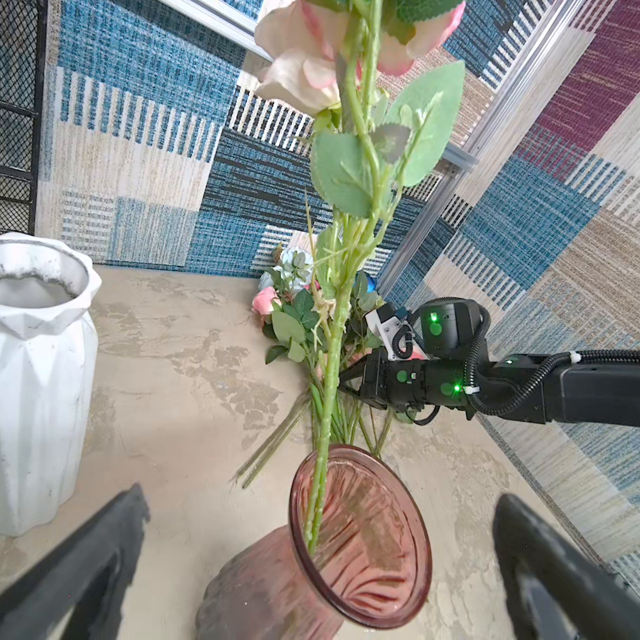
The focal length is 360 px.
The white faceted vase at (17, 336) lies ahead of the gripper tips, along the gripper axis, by 0.110 metres.
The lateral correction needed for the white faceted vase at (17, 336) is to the left.
